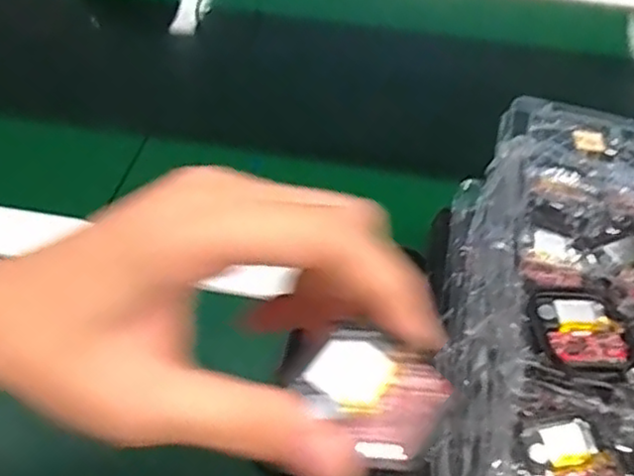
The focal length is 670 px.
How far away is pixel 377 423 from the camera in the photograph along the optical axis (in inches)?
7.91

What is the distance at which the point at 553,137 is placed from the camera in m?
0.372

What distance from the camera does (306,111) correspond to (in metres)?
0.699

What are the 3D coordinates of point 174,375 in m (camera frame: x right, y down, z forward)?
(-0.041, 0.040, 0.204)

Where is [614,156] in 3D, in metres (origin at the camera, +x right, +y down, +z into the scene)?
(0.166, -0.046, 0.364)

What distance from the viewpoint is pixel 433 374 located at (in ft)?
0.681

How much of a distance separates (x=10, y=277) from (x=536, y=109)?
0.280 meters

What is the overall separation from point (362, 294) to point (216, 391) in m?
0.051

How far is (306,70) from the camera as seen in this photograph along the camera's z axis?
0.673 m

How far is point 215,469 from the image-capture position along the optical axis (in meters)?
0.373

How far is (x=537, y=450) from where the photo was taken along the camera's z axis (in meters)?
0.258

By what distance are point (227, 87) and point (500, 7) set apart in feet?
1.104

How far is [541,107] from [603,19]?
456mm

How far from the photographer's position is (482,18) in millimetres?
765

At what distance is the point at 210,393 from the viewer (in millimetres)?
200

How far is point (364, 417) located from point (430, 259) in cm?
23.7

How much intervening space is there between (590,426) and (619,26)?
2.060 ft

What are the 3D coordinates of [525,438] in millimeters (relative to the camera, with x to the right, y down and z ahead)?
(81, 77, 260)
